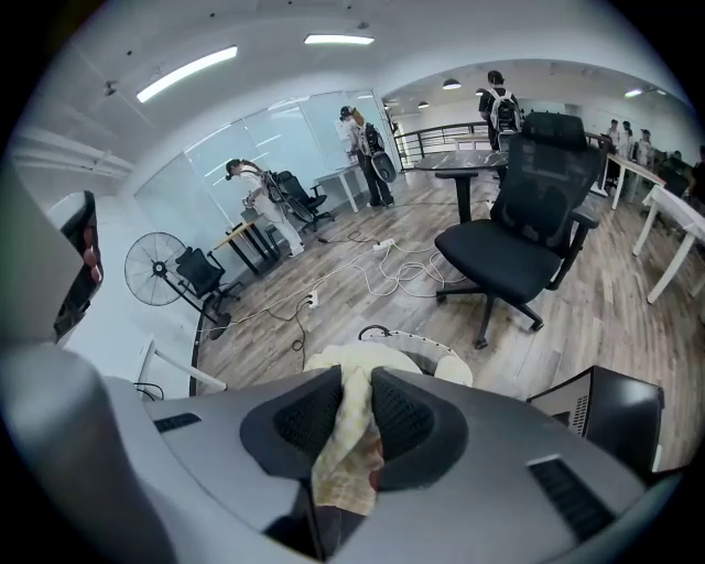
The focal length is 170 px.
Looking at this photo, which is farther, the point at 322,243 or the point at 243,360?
the point at 322,243

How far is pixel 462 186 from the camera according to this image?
0.69 metres

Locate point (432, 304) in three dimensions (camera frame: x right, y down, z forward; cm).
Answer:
(57.2, 11.8, 114.4)

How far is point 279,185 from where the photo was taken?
6.616 ft

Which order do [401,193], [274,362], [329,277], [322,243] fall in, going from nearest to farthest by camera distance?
[274,362] < [329,277] < [322,243] < [401,193]

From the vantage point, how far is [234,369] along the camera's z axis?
51.24 inches

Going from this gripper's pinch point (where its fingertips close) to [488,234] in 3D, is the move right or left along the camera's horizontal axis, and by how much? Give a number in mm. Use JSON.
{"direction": "right", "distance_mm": 713}

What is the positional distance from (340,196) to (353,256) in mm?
2642

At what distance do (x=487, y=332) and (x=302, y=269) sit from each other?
80.90 inches

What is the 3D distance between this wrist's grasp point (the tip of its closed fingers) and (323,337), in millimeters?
1221

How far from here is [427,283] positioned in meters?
1.29

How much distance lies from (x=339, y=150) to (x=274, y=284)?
11.714 ft

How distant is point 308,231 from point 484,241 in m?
3.04

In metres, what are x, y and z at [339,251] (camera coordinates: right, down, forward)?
(-0.186, -0.478, 2.119)

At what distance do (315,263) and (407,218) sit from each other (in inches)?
55.41

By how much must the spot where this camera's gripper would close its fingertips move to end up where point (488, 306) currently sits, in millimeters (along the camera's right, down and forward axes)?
(775, 52, 687)

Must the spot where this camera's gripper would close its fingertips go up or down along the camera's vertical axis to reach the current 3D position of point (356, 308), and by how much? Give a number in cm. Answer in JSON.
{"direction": "down", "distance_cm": 11.7}

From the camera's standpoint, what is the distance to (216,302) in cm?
228.4

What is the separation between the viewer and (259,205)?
6.646 ft

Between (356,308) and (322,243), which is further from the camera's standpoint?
(322,243)

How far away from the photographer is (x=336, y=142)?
3195 mm

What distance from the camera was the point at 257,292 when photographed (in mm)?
2165

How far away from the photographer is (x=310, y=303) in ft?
4.96

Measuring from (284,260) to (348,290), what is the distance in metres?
1.57

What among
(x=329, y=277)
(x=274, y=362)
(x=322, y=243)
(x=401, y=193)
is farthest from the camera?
(x=401, y=193)

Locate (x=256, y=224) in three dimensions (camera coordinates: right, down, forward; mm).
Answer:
(-1920, -1262, 2856)
